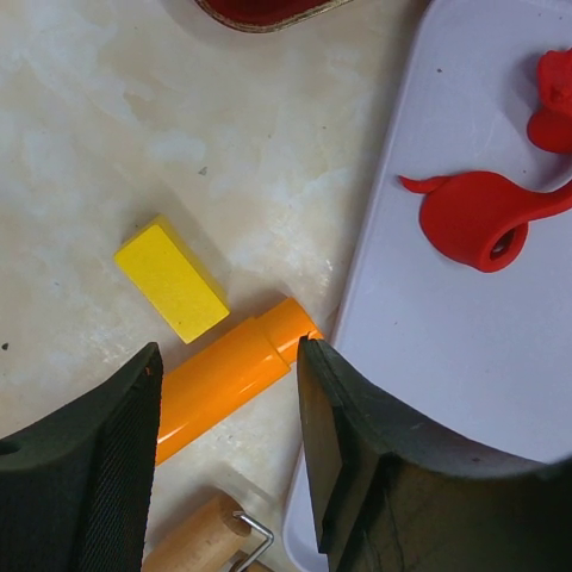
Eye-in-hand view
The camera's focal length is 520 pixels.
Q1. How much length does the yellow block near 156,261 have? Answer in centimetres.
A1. It's about 5.1 cm long.

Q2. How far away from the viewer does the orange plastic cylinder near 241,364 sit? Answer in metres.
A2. I'd say 0.226 m.

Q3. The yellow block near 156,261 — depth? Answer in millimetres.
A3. Roughly 215 mm from the viewpoint.

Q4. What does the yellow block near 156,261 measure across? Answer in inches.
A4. It measures about 1.1 in.

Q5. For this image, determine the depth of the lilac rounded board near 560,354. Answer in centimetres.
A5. The depth is 26.2 cm.

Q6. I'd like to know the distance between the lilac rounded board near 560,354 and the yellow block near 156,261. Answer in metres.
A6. Looks like 0.210 m.

